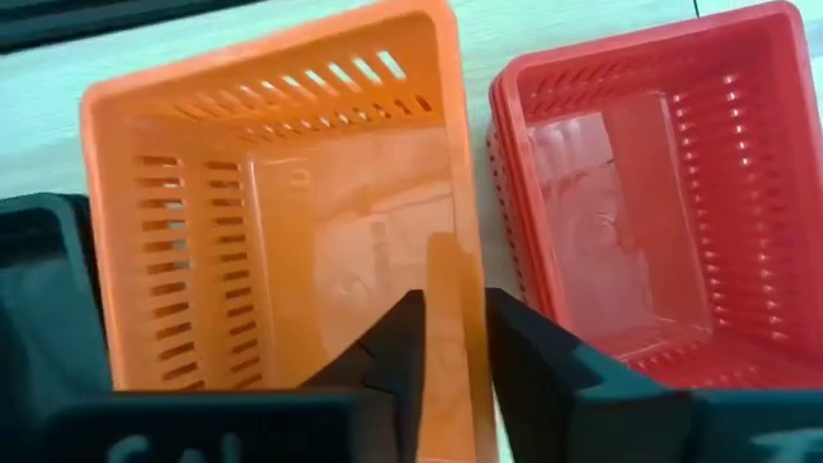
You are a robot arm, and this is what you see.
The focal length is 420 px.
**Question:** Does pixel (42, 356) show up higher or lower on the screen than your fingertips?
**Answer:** lower

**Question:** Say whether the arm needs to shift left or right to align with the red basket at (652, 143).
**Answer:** right

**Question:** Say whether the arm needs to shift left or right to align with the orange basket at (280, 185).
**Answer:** left

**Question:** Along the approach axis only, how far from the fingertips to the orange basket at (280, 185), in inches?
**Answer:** approx. 2.5 in

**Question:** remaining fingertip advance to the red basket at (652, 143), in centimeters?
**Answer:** approx. 13.2 cm

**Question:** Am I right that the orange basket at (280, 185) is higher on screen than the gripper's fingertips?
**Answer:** yes

